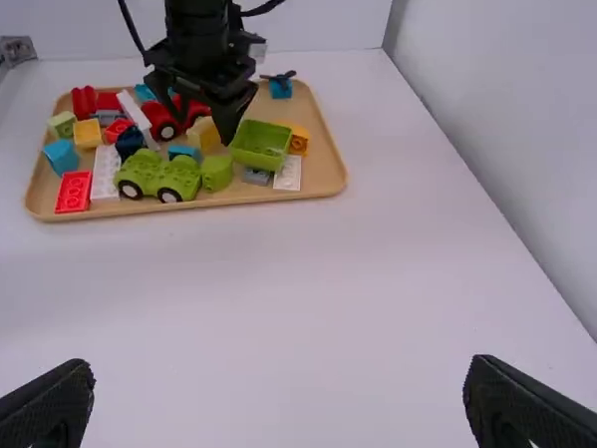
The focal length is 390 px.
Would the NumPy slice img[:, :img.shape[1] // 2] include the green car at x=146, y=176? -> Yes
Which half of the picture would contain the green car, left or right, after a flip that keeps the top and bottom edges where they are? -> Right
